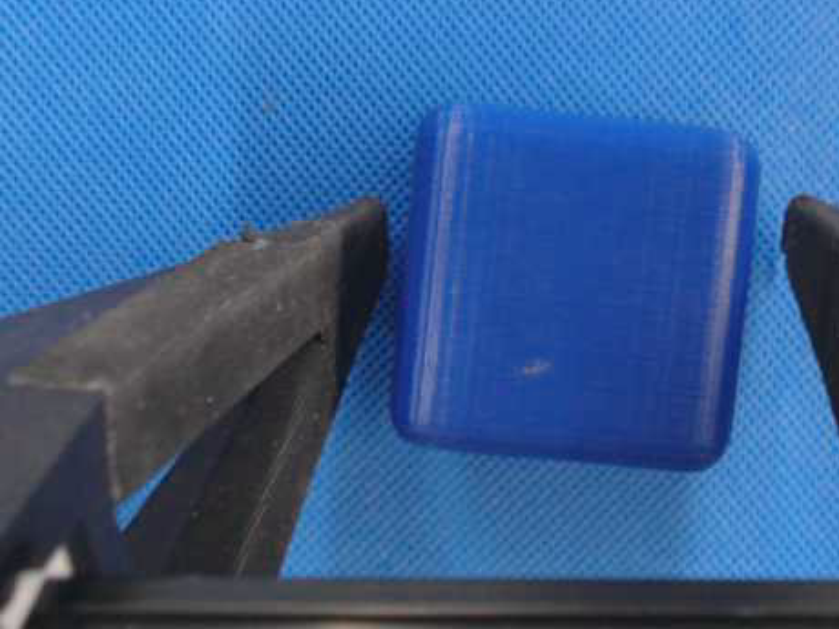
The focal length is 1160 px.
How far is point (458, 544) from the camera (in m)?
0.178
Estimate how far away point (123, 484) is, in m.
0.094
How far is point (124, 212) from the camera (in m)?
0.175
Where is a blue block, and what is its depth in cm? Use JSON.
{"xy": [573, 309], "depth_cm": 14.4}
